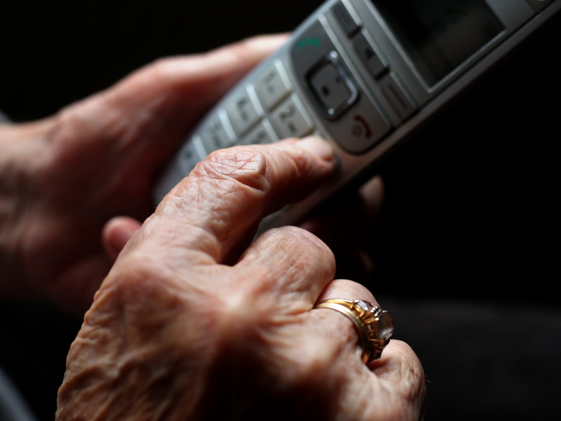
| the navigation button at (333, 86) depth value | 7 inches |
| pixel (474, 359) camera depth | 9 inches |
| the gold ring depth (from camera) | 5 inches |
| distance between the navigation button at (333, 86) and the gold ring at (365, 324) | 3 inches |
